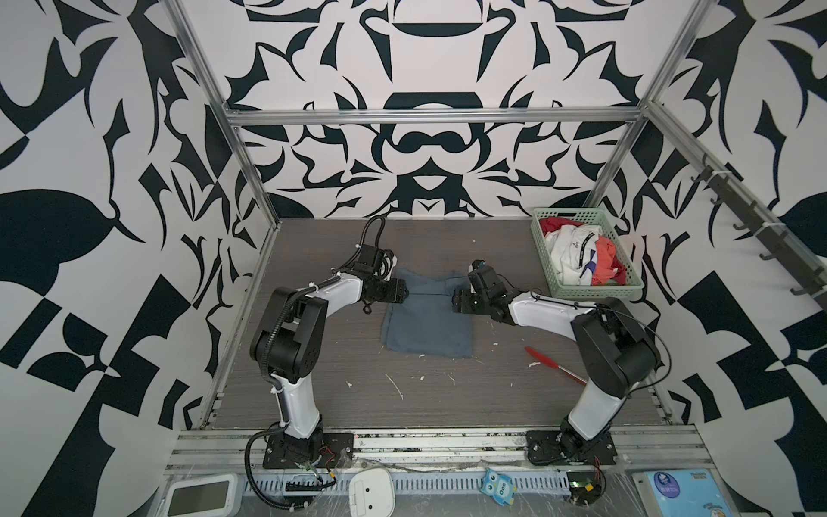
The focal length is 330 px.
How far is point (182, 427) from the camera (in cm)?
78.7
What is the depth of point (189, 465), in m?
0.74
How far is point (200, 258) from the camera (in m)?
0.88
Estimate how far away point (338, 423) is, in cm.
79.9
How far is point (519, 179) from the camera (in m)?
1.16
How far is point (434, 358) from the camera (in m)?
0.90
